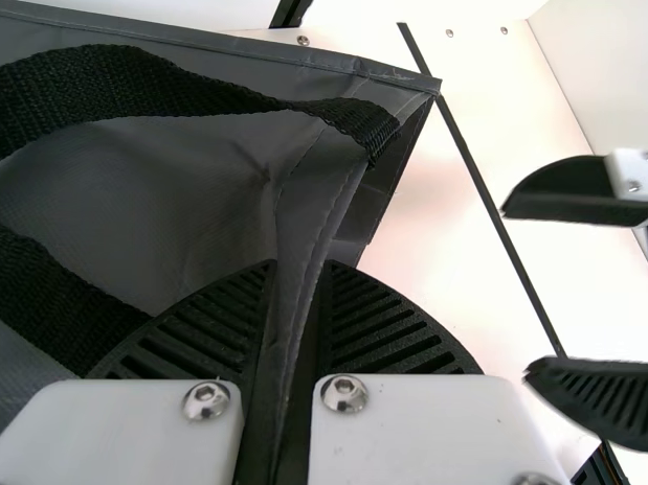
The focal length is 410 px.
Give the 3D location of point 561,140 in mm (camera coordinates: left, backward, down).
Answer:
(-386, -651, -166)

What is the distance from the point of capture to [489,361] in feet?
1.514

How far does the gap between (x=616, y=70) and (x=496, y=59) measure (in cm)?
18.3

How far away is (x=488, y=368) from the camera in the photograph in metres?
0.459

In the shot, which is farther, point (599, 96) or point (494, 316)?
point (599, 96)

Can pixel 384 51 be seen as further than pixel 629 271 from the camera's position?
No

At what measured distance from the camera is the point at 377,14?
51.2cm

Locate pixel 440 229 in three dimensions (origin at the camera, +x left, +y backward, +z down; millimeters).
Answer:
(-137, -482, -15)

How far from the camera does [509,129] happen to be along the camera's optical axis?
59.8cm

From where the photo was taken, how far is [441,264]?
0.467 m

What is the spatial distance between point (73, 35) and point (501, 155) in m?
0.517

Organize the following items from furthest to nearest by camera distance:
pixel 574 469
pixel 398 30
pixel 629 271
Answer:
pixel 629 271, pixel 398 30, pixel 574 469

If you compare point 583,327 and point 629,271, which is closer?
point 583,327

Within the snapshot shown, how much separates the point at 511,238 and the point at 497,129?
0.168 metres

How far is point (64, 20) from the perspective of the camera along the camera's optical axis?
30.2cm

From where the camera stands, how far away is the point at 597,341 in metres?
0.555

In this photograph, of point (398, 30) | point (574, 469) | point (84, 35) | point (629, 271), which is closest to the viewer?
point (84, 35)

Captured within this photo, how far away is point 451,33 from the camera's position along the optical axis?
1.958 ft

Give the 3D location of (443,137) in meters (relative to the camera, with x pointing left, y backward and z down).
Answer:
(-0.155, -0.528, -0.137)

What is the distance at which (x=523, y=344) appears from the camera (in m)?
0.492

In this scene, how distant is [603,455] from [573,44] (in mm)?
617

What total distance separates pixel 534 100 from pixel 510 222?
0.245m

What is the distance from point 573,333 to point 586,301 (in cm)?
6.3
